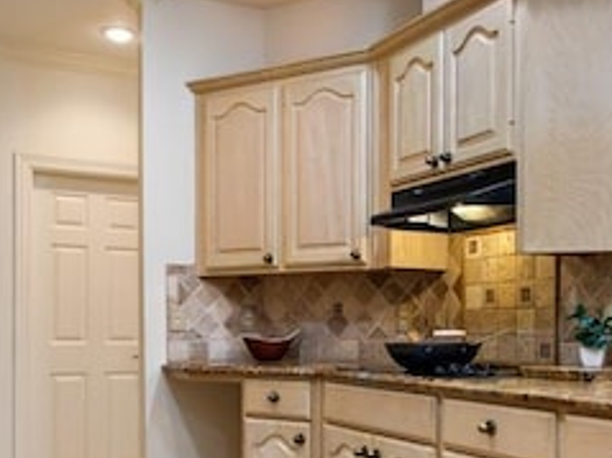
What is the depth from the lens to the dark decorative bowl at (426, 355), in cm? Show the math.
Opposite edges: (385, 348), (481, 347)
Physical size parallel to the image plane ≈ 32.5 cm
Size in pixels = √((481 - 385)² + (348 - 347)²) = 96 px
Focal length ≈ 790 px
Distance = focal length · physical size / size in pixels = 790 · 32.5 / 96 = 267.4 cm
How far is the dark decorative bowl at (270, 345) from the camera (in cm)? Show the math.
Opposite edges: (242, 341), (299, 339)
Physical size parallel to the image plane ≈ 26.0 cm
Size in pixels = √((299 - 242)² + (341 - 339)²) = 57 px
Distance = focal length · physical size / size in pixels = 790 · 26.0 / 57 = 360.4 cm
